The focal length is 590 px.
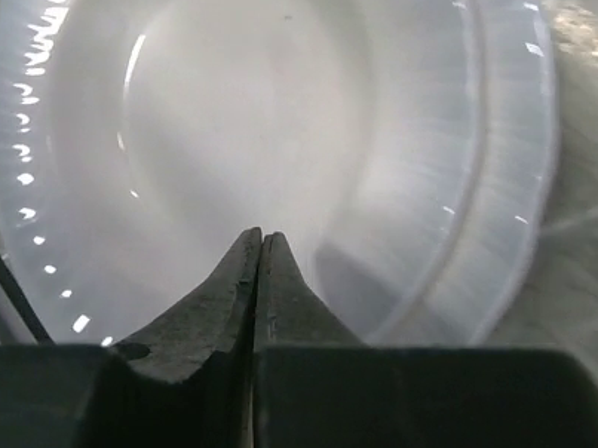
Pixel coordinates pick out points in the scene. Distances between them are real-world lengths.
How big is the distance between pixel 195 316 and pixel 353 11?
0.106 metres

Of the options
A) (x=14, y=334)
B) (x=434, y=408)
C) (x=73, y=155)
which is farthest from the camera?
(x=14, y=334)

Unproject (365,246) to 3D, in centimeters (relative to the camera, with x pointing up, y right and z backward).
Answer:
(-0.6, 1.8, -16.1)

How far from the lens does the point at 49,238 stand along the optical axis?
0.703 feet

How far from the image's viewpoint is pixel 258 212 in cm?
19.7

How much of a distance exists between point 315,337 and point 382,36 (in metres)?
0.099

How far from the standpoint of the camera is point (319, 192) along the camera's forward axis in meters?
0.185

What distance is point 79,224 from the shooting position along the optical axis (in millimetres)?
214

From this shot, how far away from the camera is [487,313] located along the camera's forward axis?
0.147 m

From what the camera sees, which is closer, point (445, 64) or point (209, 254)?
point (445, 64)

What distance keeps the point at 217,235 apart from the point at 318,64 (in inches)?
2.70

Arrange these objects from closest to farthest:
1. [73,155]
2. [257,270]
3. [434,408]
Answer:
[434,408] < [257,270] < [73,155]

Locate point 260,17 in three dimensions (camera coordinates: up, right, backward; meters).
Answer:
(0.069, -0.013, -0.190)

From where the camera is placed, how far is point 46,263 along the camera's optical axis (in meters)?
0.214

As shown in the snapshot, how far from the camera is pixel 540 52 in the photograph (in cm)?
13.4

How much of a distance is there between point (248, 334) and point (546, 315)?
12.5 centimetres

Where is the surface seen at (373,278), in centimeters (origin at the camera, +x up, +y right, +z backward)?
(-1.4, 2.0, -15.9)

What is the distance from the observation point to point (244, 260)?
119 millimetres

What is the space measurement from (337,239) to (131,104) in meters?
0.103

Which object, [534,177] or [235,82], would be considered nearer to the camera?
[534,177]

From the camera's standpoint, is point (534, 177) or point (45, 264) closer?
point (534, 177)

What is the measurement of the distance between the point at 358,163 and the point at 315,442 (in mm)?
147

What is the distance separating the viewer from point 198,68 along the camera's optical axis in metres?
0.205
